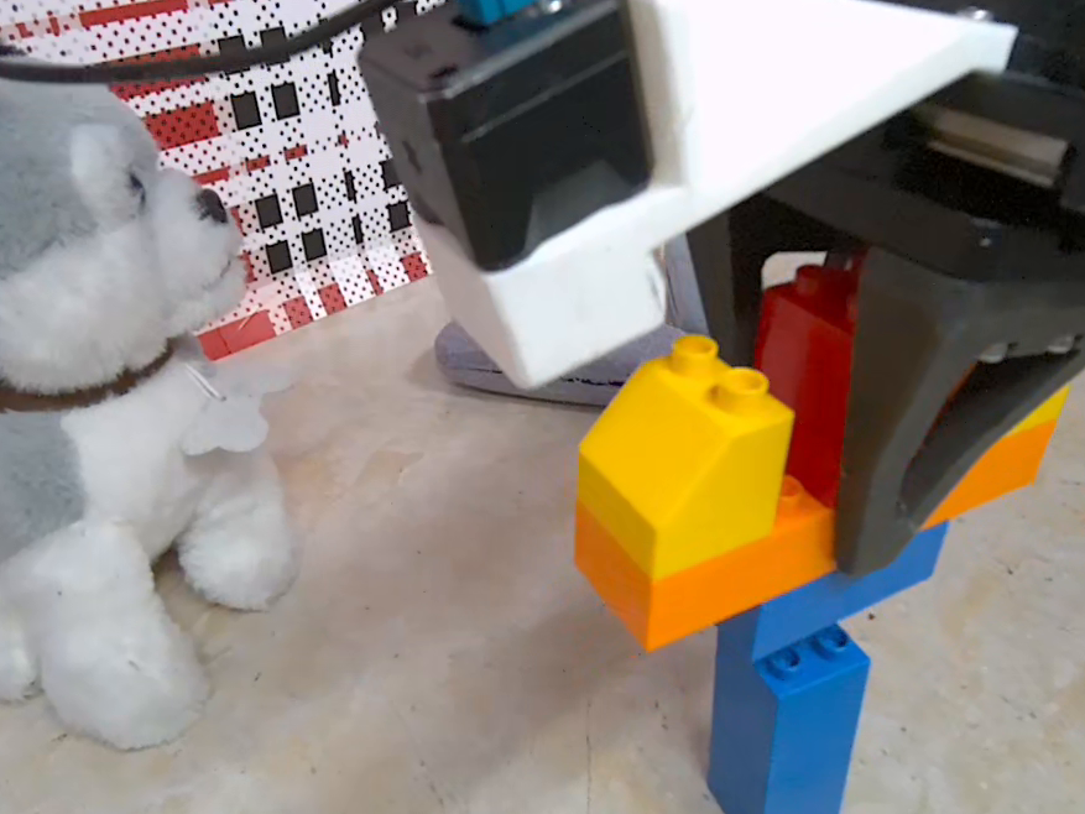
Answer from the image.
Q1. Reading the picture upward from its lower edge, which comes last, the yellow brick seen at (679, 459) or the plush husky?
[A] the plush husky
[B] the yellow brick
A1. [A]

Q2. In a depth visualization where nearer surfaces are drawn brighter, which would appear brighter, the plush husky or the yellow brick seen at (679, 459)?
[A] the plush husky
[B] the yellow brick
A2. [B]

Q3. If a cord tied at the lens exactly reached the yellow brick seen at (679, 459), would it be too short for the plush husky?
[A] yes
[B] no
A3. [A]

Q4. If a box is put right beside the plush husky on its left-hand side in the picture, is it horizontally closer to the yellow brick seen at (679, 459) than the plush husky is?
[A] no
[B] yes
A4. [A]

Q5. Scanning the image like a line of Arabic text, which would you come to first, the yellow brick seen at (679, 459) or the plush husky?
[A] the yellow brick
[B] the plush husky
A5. [A]

